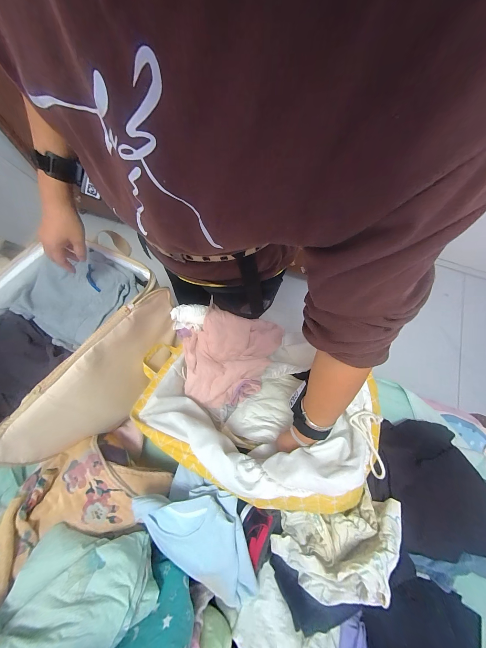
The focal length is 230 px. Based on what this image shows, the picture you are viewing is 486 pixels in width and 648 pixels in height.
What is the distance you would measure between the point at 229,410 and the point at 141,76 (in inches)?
23.19

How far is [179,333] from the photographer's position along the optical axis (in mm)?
653

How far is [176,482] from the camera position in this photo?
1.689 feet

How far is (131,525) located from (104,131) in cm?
62.9

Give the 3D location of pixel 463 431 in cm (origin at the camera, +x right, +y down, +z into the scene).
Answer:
(59.2, 28.8, 61.5)

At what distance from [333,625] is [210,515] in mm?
321

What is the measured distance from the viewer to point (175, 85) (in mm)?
140

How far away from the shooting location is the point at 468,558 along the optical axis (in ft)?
1.549

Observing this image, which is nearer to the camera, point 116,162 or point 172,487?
point 116,162

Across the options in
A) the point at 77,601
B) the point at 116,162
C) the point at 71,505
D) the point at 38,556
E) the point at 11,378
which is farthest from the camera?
the point at 11,378

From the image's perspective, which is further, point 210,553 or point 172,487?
point 172,487

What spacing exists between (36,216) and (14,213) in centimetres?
11.1

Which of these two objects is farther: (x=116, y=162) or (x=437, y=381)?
(x=437, y=381)

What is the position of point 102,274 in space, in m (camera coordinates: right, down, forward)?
(-0.343, -0.120, 0.559)

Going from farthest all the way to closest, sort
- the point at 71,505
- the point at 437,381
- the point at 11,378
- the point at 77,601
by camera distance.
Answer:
1. the point at 437,381
2. the point at 11,378
3. the point at 71,505
4. the point at 77,601

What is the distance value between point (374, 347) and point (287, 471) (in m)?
0.248

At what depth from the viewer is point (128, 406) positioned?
1.841 feet

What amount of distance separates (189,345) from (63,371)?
0.272 metres

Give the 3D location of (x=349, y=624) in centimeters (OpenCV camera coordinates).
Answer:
(20.1, 56.6, 43.2)

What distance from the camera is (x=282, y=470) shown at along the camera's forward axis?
0.363 meters

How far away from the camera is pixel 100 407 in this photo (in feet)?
1.585

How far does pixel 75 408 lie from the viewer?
432 mm

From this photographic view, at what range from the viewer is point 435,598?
478 mm
